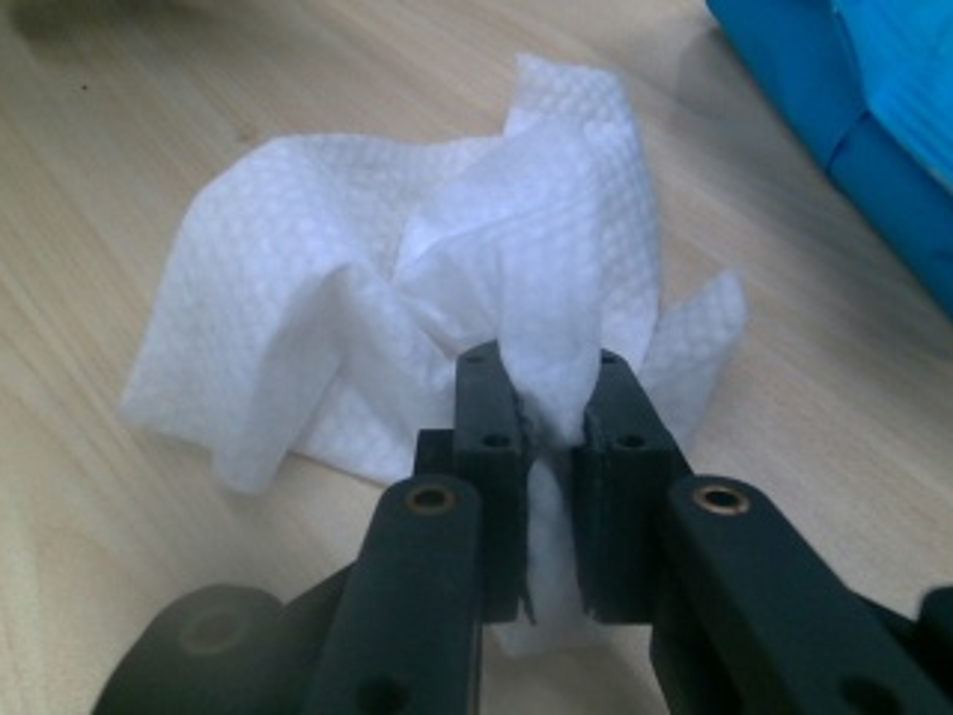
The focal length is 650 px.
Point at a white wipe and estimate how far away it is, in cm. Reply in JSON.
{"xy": [376, 251], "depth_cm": 10.1}
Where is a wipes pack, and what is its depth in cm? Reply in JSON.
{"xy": [942, 96], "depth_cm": 10.0}
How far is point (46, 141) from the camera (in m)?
0.167
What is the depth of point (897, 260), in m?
0.128
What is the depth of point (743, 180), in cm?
14.1
